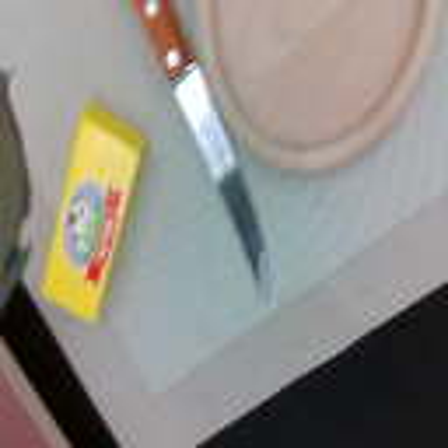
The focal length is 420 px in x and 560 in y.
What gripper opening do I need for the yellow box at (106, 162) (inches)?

It measures about 1.4 in.

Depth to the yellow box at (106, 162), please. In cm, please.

That's 24.0 cm.

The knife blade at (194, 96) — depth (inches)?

Its depth is about 9.5 in.

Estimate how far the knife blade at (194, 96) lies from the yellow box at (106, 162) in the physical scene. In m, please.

It comes to 0.057 m.

